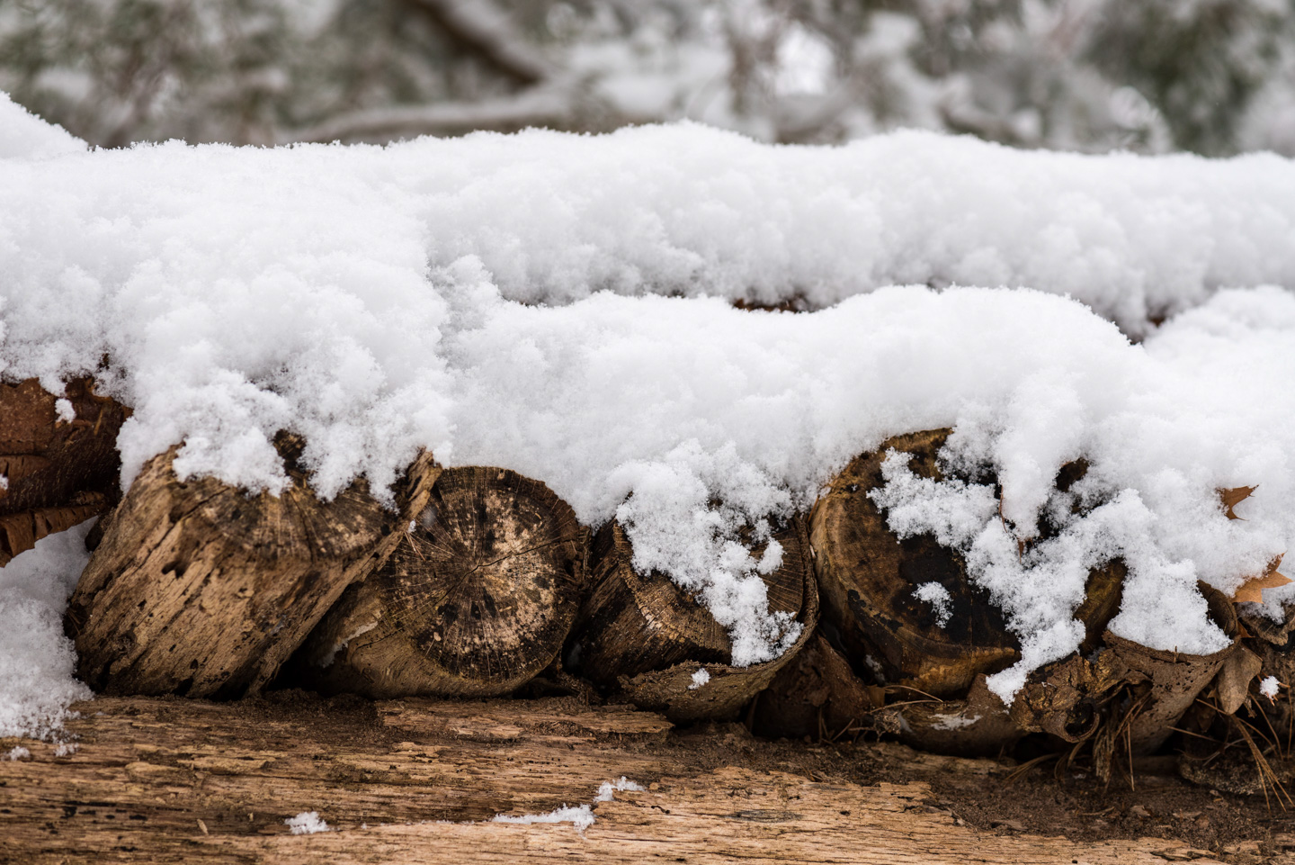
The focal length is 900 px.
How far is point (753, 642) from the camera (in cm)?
63.6
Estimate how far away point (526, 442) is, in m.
0.681
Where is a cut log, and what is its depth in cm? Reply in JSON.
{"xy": [223, 577], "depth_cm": 54.7}
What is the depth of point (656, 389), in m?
0.687
